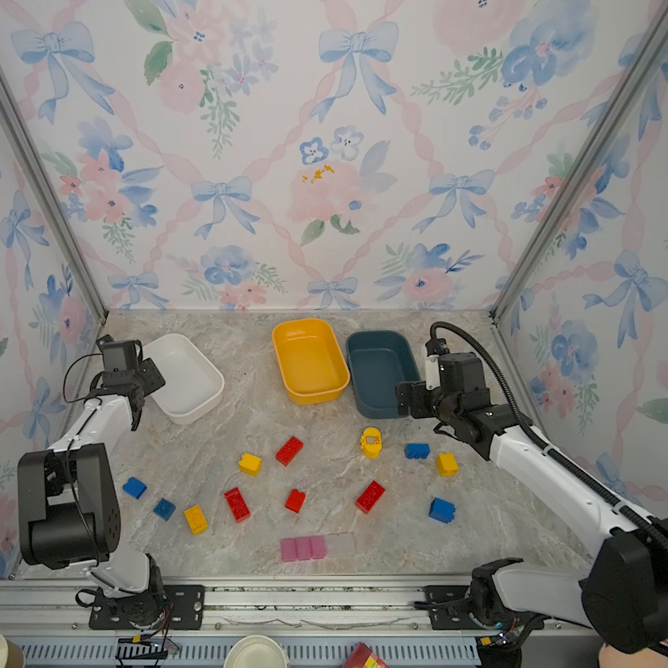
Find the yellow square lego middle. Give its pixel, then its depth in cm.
(249, 464), 90.9 cm
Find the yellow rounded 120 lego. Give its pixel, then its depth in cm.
(372, 437), 94.6 cm
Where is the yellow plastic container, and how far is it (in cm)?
(310, 361), 116.4 cm
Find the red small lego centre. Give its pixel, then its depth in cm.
(296, 499), 88.1 cm
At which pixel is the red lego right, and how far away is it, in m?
(374, 490), 0.880 m
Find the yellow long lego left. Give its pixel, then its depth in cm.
(195, 514), 84.8 cm
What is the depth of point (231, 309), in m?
1.265
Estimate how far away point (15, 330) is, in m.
0.865
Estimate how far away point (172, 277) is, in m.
1.173
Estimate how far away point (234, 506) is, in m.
0.860
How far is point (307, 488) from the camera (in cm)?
90.1
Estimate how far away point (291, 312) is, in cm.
125.7
